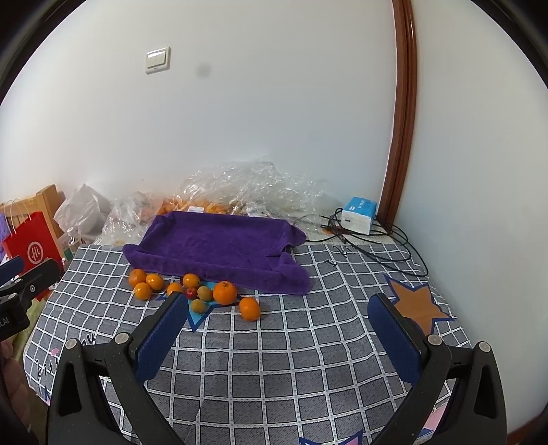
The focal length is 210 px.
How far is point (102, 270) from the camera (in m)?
0.37
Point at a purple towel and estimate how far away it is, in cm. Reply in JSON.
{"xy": [219, 245], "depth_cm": 49.0}
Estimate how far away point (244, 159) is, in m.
0.63
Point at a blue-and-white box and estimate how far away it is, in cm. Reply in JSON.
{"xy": [358, 214], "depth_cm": 55.9}
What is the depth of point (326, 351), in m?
0.27
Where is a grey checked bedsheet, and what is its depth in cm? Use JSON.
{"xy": [274, 359], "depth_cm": 26.1}
